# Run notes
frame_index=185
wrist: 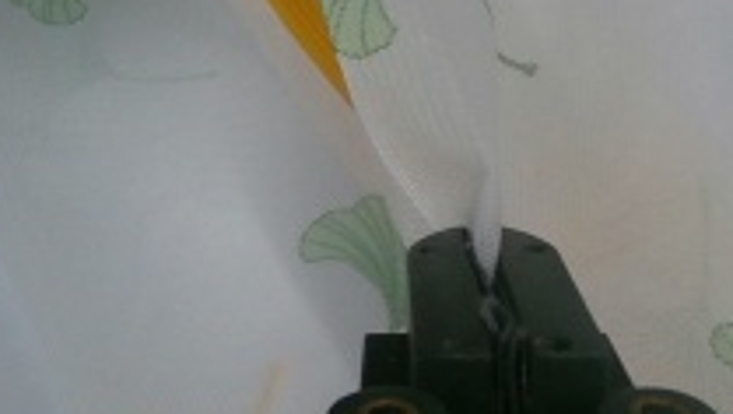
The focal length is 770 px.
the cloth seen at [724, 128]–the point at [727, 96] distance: 9 mm.
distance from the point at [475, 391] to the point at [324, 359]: 81 mm.
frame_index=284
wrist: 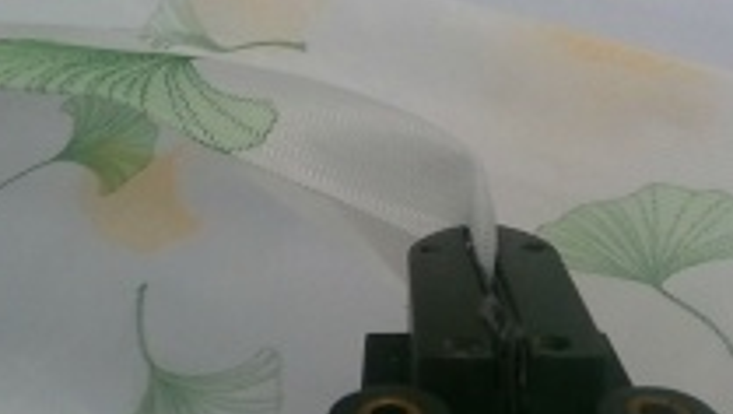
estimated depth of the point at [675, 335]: 173 mm.
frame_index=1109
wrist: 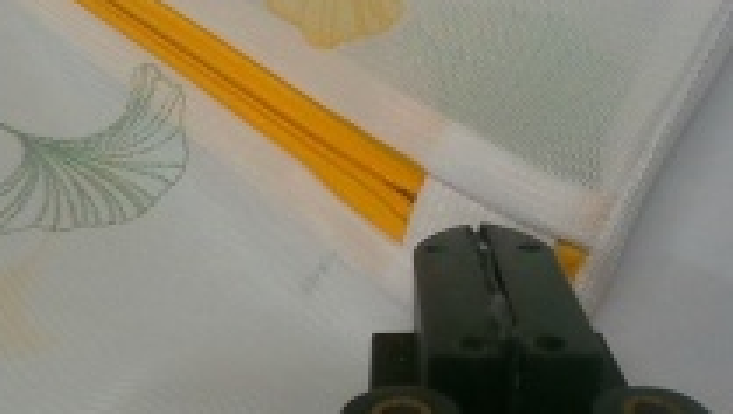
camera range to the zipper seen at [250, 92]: 139 mm.
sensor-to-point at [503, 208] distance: 98 mm.
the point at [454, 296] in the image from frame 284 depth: 93 mm.
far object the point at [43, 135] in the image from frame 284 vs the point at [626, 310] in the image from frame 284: The point at [43, 135] in the image from frame 284.
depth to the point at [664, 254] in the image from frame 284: 187 mm.
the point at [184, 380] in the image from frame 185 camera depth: 160 mm.
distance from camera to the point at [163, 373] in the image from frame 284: 196 mm.
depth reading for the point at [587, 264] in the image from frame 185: 159 mm.
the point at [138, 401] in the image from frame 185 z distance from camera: 160 mm.
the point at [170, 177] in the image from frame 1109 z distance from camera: 141 mm.
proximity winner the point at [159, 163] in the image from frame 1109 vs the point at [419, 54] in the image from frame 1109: The point at [419, 54] in the image from frame 1109.
